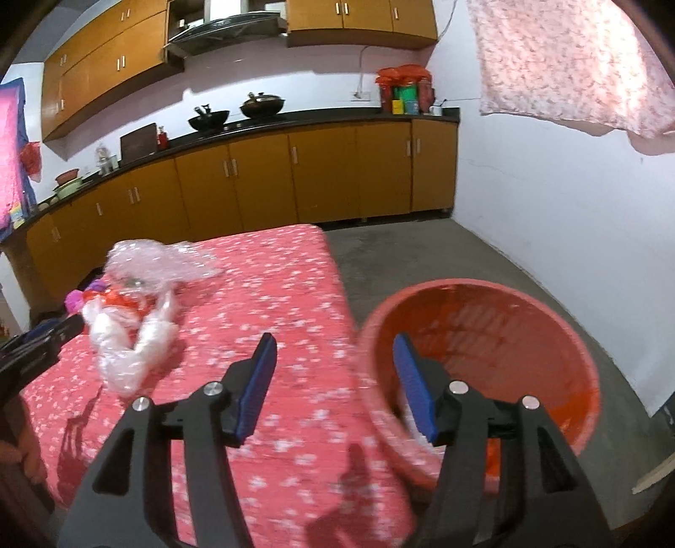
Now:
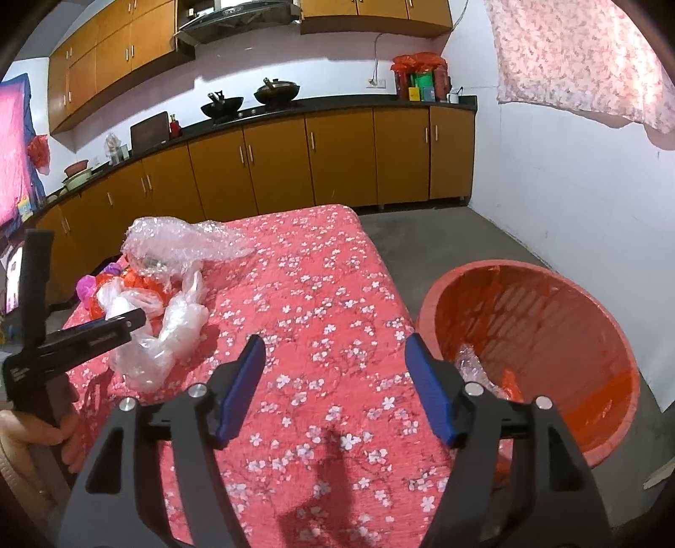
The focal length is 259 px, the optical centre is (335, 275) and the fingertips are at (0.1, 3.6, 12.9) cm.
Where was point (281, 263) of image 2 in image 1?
[245, 283]
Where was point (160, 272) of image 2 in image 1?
[136, 292]
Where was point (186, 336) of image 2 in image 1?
[157, 349]
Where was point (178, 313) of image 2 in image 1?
[150, 329]
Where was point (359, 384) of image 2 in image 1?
[298, 396]
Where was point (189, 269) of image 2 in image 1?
[161, 289]
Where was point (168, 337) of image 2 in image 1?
[142, 349]
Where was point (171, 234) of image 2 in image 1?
[147, 257]
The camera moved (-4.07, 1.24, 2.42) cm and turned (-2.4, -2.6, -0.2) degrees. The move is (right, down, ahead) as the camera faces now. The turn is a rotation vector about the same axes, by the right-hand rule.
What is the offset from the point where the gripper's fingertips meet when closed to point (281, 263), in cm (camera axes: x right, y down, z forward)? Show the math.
In image 1: (245, 283)
Lens distortion: too large to triangulate
Depth by eye ≈ 34.1 cm
Right of the camera ≈ -7.3 cm
Down from the camera ≈ -1.6 cm
From the fingertips = (right, down, depth) - fingertips = (-7.3, -1.6, 34.1) - (0.1, 3.6, 12.9) = (-7.4, -5.2, 21.2) cm
Between the fingers? no
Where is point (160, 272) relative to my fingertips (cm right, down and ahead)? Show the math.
In image 1: (136, 292)
Lens distortion: too large to triangulate
Depth by eye ≈ 24.2 cm
Right of the camera ≈ -19.6 cm
Down from the camera ≈ -0.3 cm
From the fingertips = (right, down, depth) - fingertips = (-19.6, -0.3, 24.2) - (0.1, 3.6, 12.9) = (-19.7, -3.9, 11.3) cm
Between the fingers? no
